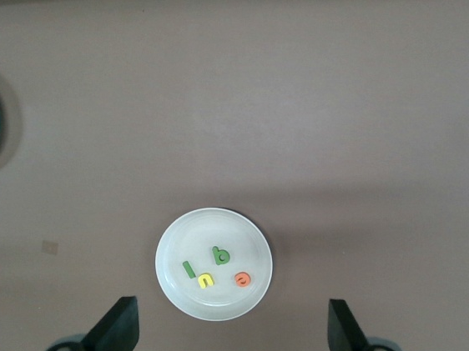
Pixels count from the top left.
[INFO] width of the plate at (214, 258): 19.9 cm.
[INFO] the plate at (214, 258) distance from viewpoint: 56.2 cm.
